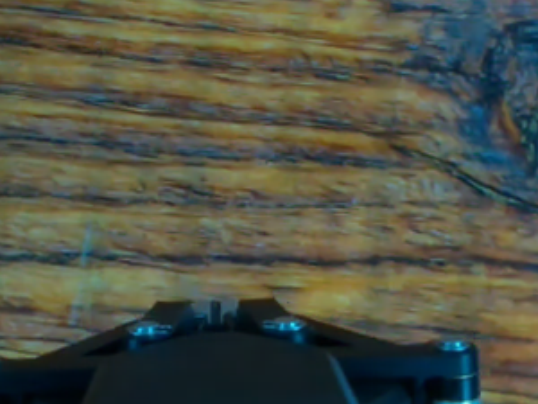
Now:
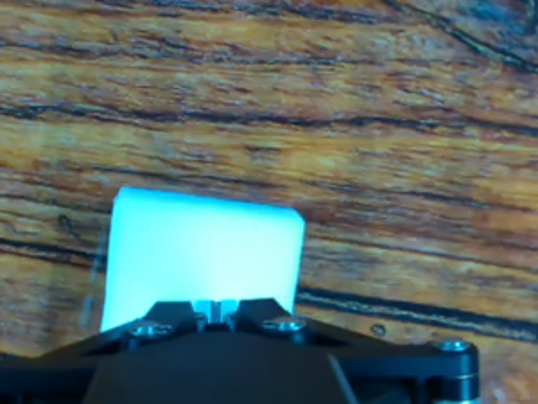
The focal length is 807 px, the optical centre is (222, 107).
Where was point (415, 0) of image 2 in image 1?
[423, 146]
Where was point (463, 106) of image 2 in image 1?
[470, 245]
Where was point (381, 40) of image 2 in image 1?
[392, 184]
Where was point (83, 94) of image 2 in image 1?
[113, 240]
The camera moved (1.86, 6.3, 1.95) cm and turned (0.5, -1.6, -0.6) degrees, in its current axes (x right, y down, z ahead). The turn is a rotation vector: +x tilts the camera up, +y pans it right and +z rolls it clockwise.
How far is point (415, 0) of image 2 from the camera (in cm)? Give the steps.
Same point in image 1: (423, 146)
Lens distortion: small
Corrected for the turn = (423, 146) rotated by (-0.5, 1.6, 0.6) degrees = (447, 156)
Disparity in y = 156 - 0 = 156 px
Pixels from centre = 156 - 107 = 49 px
Depth = (focal length · move down - pixels from centre · move ahead) / disparity = (807 · 6.3 - 49 · 1.95) / 156 = (5084.1 - 95.55) / 156 = 4988.55 / 156 = 32.0 cm
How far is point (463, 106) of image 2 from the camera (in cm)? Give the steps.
Same point in image 1: (470, 245)
Lens distortion: small
Corrected for the turn = (470, 245) rotated by (-0.5, 1.6, 0.6) degrees = (494, 256)
Disparity in y = 256 - 106 = 150 px
Pixels from centre = 256 - 107 = 149 px
Depth = (focal length · move down - pixels from centre · move ahead) / disparity = (807 · 6.3 - 149 · 1.95) / 150 = (5084.1 - 290.55) / 150 = 4793.55 / 150 = 32.0 cm
